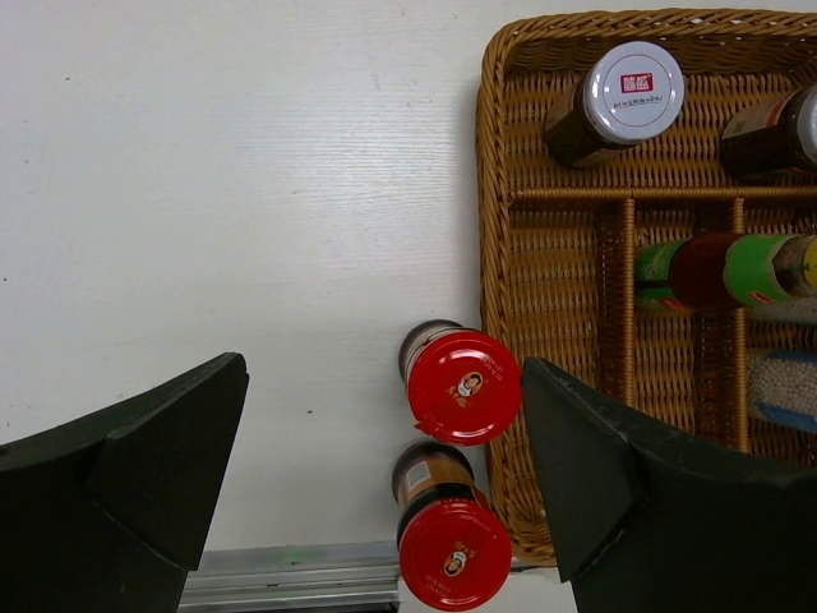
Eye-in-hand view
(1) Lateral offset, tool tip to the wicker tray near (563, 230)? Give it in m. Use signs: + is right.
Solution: 0.140
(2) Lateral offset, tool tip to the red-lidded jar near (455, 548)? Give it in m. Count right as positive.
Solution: 0.038
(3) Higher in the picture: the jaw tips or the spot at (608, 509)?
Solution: the jaw tips
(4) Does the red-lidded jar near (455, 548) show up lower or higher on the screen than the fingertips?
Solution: lower
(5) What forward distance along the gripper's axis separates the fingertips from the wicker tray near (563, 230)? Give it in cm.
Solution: 23.3
